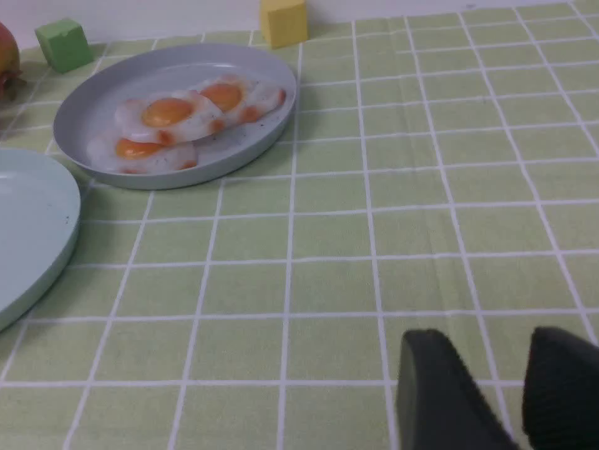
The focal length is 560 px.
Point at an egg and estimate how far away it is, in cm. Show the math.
Location: (165, 115)
Edges: (119, 129), (217, 107)
Apparent size = sqrt((217 - 119)^2 + (129 - 107)^2) = 100 px
Actual size ≈ 7.3 cm
Distance = focal length * actual size / apparent size = 560 * 7.3 / 100 = 40.9 cm
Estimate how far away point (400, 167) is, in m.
0.37
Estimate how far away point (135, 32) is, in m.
0.57
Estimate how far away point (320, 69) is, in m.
0.48
